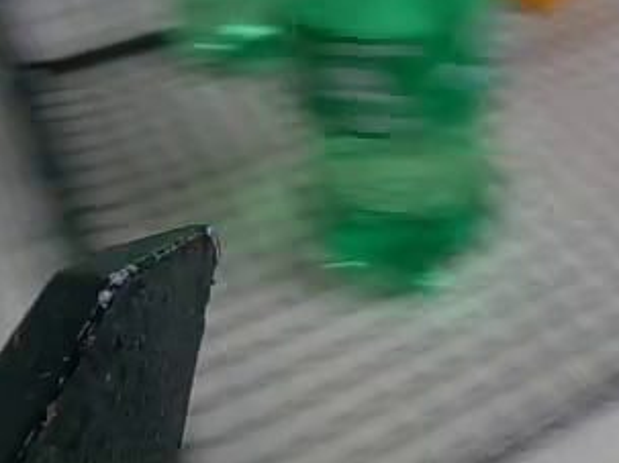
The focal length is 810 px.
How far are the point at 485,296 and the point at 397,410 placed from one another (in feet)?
0.162

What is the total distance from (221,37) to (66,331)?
296 mm

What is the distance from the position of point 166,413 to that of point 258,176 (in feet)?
0.734

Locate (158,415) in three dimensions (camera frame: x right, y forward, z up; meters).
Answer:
(-0.015, 0.084, -0.018)

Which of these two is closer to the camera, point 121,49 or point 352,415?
point 352,415

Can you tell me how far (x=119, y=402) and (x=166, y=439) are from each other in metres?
0.013

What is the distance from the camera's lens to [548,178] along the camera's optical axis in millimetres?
284

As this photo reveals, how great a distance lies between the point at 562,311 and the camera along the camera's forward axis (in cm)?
24.1

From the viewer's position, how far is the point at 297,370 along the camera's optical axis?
0.242 meters

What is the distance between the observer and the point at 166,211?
30.3 cm

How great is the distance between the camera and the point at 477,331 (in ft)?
0.792

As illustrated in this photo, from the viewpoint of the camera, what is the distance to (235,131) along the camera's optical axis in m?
0.330

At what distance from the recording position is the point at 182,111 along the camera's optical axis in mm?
344

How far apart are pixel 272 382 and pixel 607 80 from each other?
0.189m

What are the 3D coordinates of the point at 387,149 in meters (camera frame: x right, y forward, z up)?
(0.021, 0.216, 0.022)

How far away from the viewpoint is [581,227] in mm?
264

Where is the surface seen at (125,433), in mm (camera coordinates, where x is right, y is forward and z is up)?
(-16, 76, -18)

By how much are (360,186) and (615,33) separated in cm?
18.6

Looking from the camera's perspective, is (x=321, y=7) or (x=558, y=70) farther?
(x=558, y=70)

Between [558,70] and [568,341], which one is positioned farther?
[558,70]

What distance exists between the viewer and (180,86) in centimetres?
35.8
